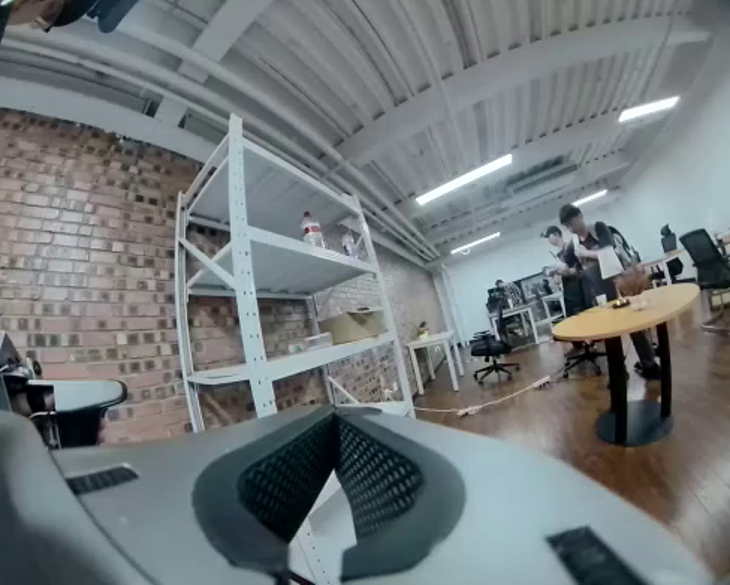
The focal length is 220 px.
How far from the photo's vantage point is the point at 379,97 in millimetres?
1677

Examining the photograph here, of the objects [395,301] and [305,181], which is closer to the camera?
[305,181]

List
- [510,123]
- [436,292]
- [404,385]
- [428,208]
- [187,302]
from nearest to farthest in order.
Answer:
[187,302] → [404,385] → [510,123] → [428,208] → [436,292]

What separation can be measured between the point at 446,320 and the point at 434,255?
5.739ft

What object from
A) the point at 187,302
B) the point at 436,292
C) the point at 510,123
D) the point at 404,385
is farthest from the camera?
the point at 436,292

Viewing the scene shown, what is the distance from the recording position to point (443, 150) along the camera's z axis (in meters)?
2.549

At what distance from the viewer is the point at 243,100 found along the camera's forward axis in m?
1.149

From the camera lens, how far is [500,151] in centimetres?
272.3

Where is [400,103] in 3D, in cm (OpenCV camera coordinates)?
(38.1, -178.1, 179.0)

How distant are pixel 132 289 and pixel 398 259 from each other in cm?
390.9

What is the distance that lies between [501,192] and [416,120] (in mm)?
2875

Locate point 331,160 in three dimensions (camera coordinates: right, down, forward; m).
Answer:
(-0.317, -1.344, 2.092)

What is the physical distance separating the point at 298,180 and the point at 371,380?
6.098 ft

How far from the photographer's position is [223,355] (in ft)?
3.327

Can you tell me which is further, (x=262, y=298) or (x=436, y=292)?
(x=436, y=292)

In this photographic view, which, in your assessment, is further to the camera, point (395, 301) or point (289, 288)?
point (395, 301)

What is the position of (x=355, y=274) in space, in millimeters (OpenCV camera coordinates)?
(-57, -108, 1344)

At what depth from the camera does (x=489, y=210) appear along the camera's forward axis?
4.008m

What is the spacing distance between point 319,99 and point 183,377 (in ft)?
7.362

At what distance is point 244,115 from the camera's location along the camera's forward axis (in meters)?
1.135

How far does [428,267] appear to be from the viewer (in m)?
5.755

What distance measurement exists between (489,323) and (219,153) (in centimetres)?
592.7

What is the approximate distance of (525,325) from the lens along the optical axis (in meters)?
4.413
